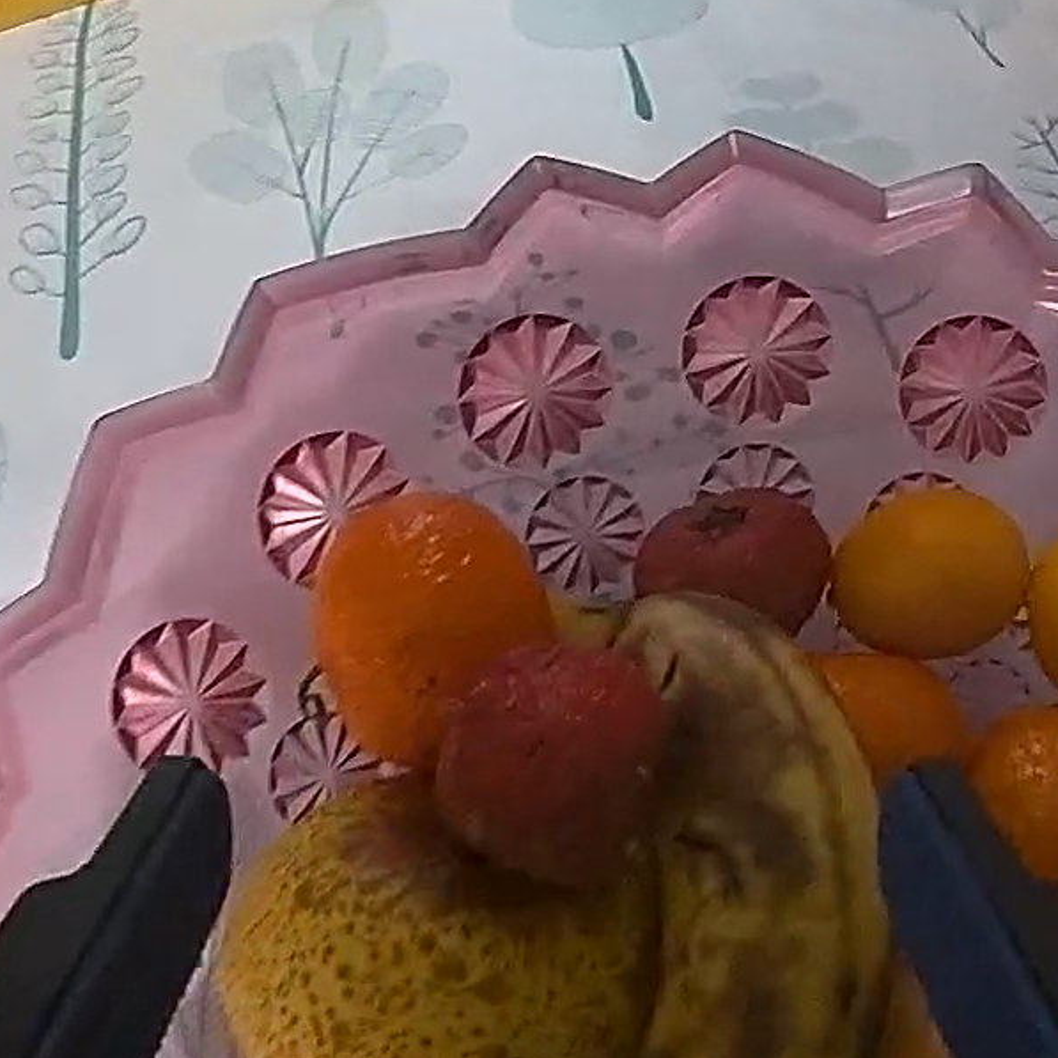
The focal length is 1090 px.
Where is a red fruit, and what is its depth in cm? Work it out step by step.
Location: (552, 738)
Edges: (519, 872), (576, 647)
Size in pixels = √((576 - 519)² + (872 - 647)²) = 232 px
Physical size ≈ 3.1 cm
Distance from the camera = focal length × physical size / size in pixels = 1090 × 3.1 / 232 = 14.6 cm
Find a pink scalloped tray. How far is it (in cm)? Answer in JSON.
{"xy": [592, 355], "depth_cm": 20.5}
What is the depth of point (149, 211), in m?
0.286
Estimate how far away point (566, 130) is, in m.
0.289
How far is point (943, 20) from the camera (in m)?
0.304
